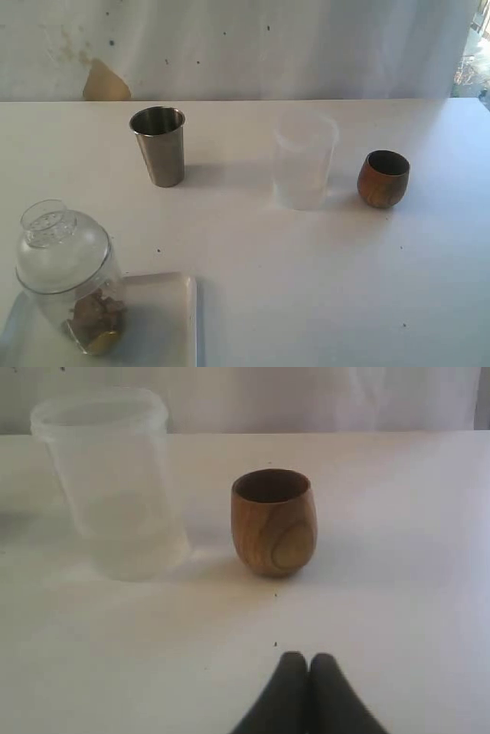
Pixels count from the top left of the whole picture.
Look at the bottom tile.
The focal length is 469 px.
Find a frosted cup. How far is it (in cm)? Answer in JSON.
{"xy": [113, 481], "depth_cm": 39.6}
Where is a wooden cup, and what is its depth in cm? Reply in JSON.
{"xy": [273, 521], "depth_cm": 41.2}
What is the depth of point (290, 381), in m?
0.743
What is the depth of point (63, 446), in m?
0.369
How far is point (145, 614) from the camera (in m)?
0.421
